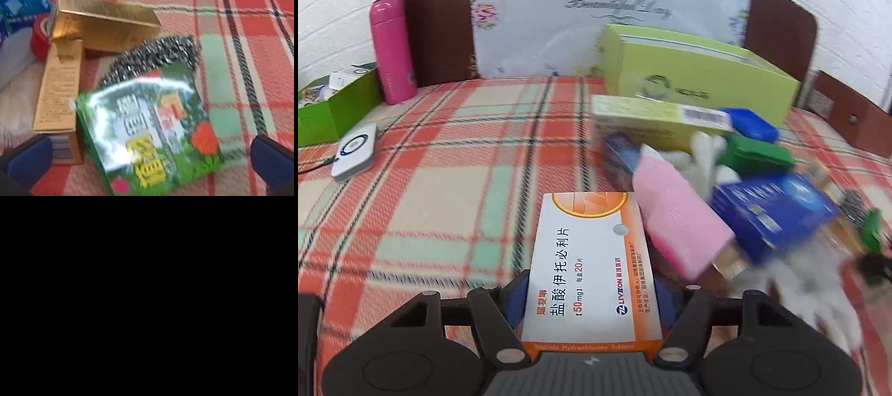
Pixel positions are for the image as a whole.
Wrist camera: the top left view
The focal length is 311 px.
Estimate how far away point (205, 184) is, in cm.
15.5
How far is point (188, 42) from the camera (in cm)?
20.2
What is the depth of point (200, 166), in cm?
14.8
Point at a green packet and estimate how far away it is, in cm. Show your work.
Position in the image: (154, 137)
Edges: (129, 80), (170, 191)
Span in pixels = √((170 − 129)² + (191 − 80)²) = 118 px
True span ≈ 5.8 cm
Depth = focal length × true span / span in pixels = 311 × 5.8 / 118 = 15.3 cm
